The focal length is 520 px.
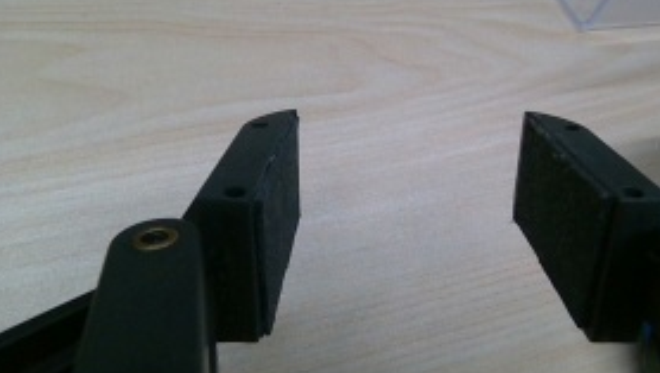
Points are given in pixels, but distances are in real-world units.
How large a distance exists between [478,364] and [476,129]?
0.078 metres

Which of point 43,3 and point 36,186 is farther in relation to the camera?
point 43,3

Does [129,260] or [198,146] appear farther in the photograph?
[198,146]

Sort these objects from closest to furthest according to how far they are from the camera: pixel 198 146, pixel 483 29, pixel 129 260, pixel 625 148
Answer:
1. pixel 129 260
2. pixel 198 146
3. pixel 625 148
4. pixel 483 29

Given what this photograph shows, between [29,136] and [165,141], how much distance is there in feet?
0.119

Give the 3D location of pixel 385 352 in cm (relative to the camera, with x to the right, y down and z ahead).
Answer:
(1.5, 4.3, 13.4)

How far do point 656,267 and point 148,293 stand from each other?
0.071 m

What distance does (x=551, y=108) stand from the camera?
185mm

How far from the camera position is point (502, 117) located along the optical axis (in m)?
0.179

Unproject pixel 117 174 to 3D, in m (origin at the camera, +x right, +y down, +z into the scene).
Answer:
(-0.059, -0.004, 0.150)

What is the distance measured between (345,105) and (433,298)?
6.9 cm

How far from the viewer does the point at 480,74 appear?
18.9cm

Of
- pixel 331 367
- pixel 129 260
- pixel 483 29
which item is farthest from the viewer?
pixel 483 29

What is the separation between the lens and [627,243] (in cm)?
7.4

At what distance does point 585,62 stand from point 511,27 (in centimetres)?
3.4

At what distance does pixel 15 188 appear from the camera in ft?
0.472

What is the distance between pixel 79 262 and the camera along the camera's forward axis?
13.7cm

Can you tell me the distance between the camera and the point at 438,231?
0.503 ft

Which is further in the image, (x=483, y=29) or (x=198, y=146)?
(x=483, y=29)

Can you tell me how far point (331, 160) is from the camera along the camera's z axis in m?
0.161

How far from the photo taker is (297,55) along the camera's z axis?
0.592 ft

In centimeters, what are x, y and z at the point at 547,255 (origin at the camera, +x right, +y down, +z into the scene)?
(4.1, 1.3, 9.4)

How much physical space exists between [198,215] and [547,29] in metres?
0.185
